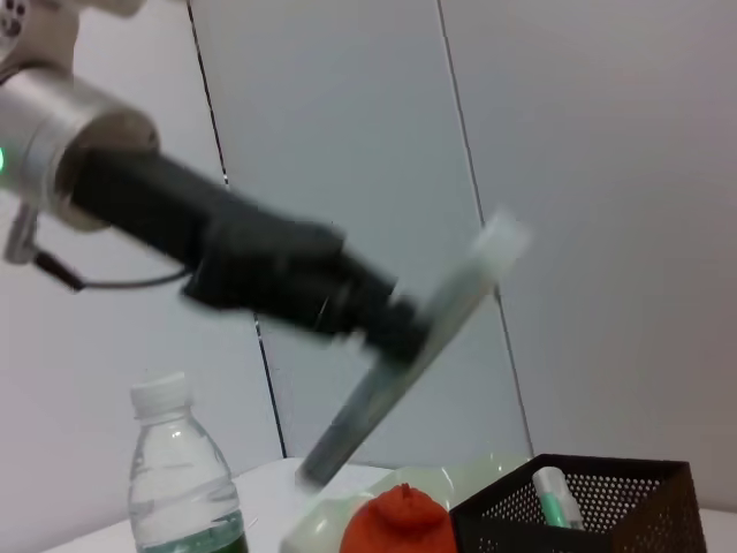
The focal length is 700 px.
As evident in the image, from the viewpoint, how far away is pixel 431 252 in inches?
26.19

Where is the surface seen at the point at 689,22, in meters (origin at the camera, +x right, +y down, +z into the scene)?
(0.207, -0.169, 0.467)

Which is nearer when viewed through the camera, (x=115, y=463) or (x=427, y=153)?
(x=427, y=153)

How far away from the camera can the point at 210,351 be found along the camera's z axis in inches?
34.33

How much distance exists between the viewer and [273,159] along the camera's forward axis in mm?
826

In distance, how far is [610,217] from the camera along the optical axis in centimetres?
52.7

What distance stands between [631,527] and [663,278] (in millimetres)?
295

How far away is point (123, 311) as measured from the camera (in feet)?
2.677

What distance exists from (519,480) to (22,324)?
2.033 ft

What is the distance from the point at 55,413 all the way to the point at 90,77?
384mm

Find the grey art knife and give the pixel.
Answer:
(375, 400)

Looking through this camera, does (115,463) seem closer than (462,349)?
No

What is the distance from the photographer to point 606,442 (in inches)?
22.15

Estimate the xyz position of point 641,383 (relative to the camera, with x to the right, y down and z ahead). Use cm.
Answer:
(20.1, 8.0, 53.2)

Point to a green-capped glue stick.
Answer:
[560,498]

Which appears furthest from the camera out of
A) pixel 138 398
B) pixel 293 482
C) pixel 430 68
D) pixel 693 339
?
pixel 293 482

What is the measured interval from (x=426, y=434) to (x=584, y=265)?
0.260 m

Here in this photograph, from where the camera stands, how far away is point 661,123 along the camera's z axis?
48.9 centimetres

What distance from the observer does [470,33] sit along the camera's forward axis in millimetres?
592
